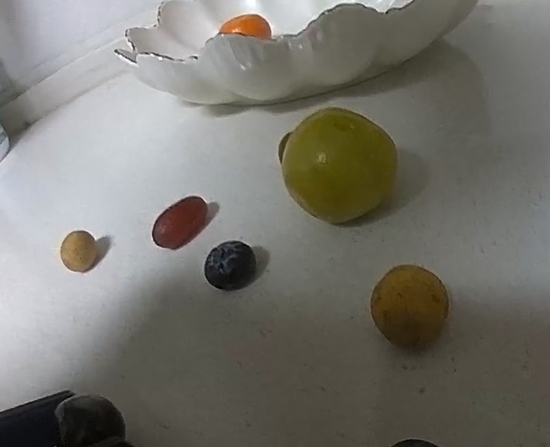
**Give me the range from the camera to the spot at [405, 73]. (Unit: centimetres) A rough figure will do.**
31 centimetres from the camera.

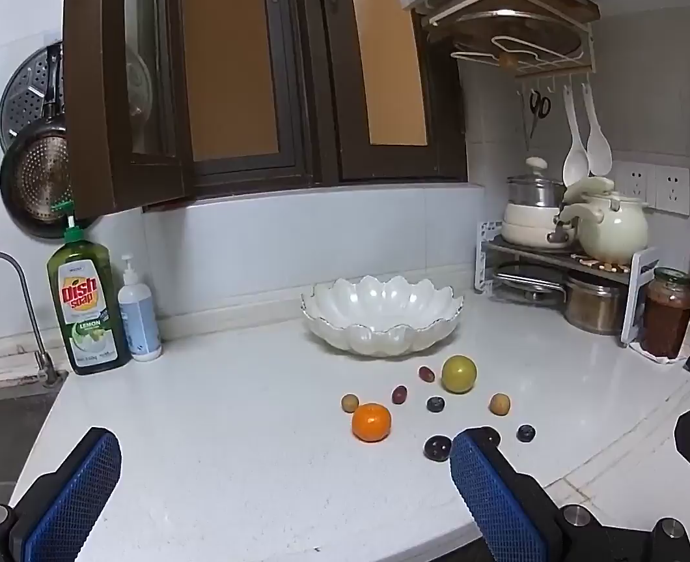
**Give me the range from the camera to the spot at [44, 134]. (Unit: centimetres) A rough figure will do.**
51 centimetres from the camera.

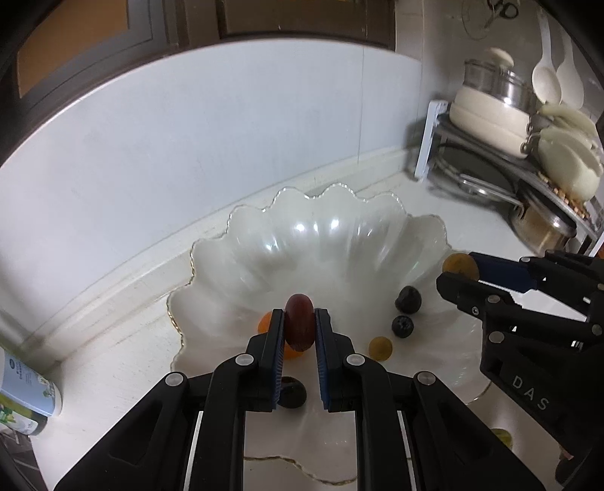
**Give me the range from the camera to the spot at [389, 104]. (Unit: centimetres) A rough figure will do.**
31 centimetres from the camera.

